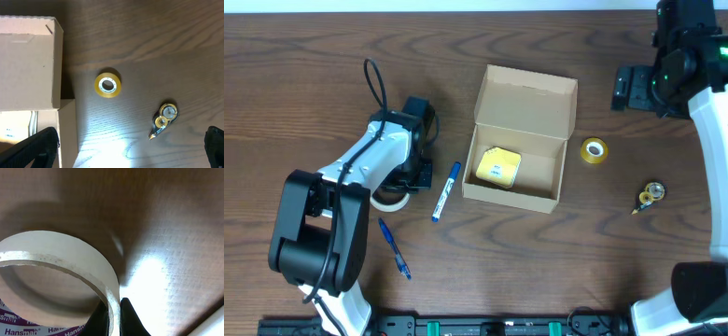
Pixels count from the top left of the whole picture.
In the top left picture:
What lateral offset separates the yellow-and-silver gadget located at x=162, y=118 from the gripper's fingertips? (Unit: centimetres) right: 7.2 centimetres
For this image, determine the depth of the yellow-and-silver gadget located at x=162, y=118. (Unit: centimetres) 34.6 centimetres
